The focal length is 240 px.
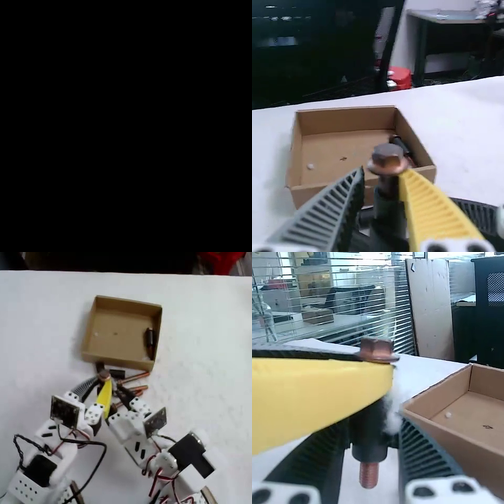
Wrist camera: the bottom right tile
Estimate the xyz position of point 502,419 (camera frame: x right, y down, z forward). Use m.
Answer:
(0.149, 0.051, 0.287)

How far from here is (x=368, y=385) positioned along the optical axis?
0.336 feet

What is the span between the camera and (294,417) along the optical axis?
70mm

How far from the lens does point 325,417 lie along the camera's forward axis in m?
0.08

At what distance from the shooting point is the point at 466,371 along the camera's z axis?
0.34m

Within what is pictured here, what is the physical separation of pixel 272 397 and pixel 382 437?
0.07 m

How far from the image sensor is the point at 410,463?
0.291ft

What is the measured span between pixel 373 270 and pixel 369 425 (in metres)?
1.30

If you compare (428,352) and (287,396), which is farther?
(428,352)

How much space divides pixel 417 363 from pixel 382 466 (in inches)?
12.10

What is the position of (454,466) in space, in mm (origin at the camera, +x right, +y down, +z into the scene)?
(28, 32, 86)

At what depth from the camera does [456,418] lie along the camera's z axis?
0.30 metres

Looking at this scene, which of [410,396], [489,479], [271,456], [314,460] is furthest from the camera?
[410,396]

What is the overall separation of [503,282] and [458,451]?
2.232 feet

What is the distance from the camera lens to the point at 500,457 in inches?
7.00

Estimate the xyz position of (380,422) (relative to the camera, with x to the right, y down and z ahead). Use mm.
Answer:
(1, 22, 117)

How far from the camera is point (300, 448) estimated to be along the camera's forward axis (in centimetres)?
9.9

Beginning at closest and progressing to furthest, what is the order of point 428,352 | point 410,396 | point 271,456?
1. point 271,456
2. point 410,396
3. point 428,352

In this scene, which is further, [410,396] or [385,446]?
[410,396]

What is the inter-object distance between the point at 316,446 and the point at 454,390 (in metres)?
0.26

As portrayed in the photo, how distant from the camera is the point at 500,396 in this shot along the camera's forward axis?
1.050ft

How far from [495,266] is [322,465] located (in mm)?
803

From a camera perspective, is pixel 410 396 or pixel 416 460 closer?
pixel 416 460
